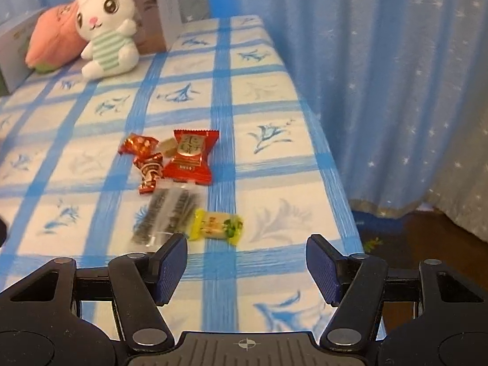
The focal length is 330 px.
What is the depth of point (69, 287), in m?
0.071
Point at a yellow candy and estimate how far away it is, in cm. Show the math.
Position in the image: (216, 226)
Edge pixels: (189, 223), (241, 232)
Size in pixels = √((241 − 189)² + (232 − 223)²) = 53 px
Physical size ≈ 4.9 cm
Depth = focal length × physical size / size in pixels = 330 × 4.9 / 53 = 30.5 cm
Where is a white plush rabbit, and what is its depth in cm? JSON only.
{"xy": [110, 31], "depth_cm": 51.0}
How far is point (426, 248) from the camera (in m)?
1.076
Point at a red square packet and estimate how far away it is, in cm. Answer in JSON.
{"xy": [189, 157], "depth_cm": 34.0}
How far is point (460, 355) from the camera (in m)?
0.045
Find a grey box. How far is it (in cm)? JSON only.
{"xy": [158, 5], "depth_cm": 55.5}
